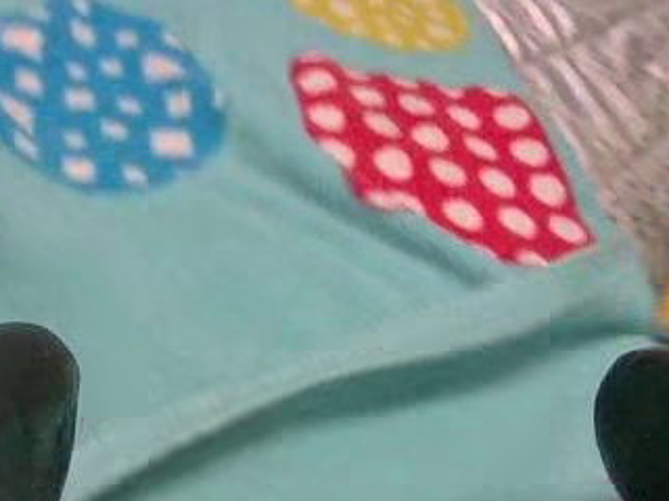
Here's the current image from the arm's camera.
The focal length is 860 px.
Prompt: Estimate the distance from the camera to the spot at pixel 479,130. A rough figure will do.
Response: Around 47 cm

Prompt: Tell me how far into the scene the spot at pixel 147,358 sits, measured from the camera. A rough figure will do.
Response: Around 25 cm

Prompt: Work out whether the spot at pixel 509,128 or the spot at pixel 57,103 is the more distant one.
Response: The spot at pixel 509,128

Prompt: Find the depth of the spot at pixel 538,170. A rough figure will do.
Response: Around 45 cm

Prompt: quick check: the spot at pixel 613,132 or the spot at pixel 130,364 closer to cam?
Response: The spot at pixel 130,364

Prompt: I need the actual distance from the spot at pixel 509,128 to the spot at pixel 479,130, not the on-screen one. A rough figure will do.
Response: Around 2 cm

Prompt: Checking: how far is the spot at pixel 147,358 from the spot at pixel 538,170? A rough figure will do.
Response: Around 26 cm

